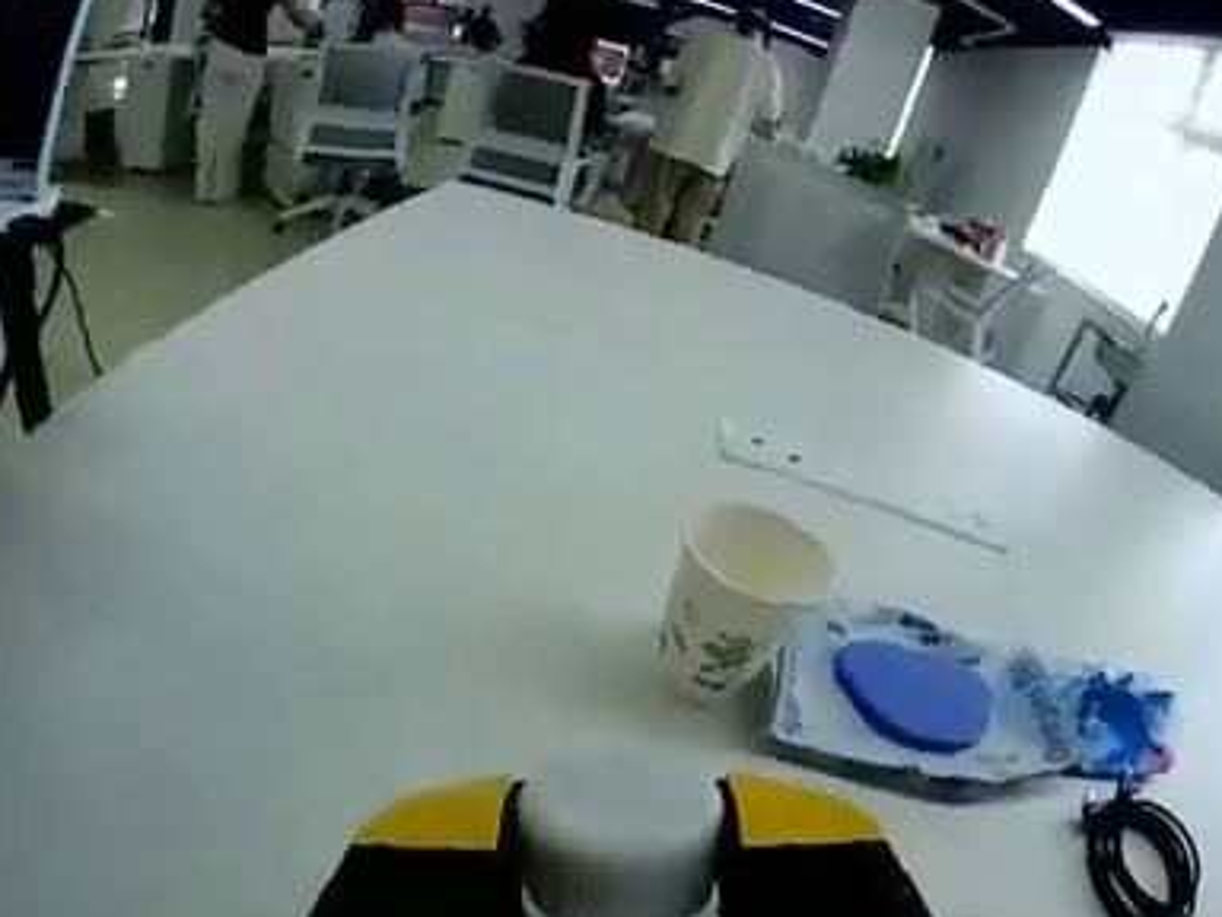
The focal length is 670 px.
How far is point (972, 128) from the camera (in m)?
4.527
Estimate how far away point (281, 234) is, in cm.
271.5
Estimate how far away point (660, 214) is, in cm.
270.7
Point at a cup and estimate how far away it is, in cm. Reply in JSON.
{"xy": [714, 606], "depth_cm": 27.5}
